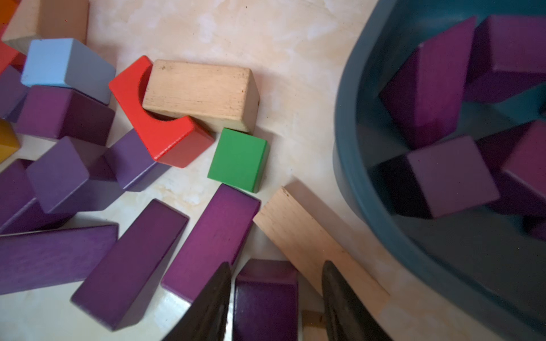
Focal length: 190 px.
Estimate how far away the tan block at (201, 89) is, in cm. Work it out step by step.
Real span ≈ 3.0 cm
Edges: (199, 120), (204, 64)
Span in the image = √((204 - 199)² + (120 - 64)²) = 56 px
Distance from the camera = focal length · real span / span in the image = 190 · 3.0 / 56 = 10.2 cm
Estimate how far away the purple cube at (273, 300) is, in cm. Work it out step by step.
Real span ≈ 2.6 cm
Edges: (234, 299), (297, 301)
Span in the image = √((297 - 234)² + (301 - 299)²) = 63 px
Distance from the camera = focal length · real span / span in the image = 190 · 2.6 / 63 = 7.8 cm
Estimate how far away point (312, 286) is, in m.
0.11
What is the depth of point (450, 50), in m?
0.09
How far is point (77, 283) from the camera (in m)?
0.12
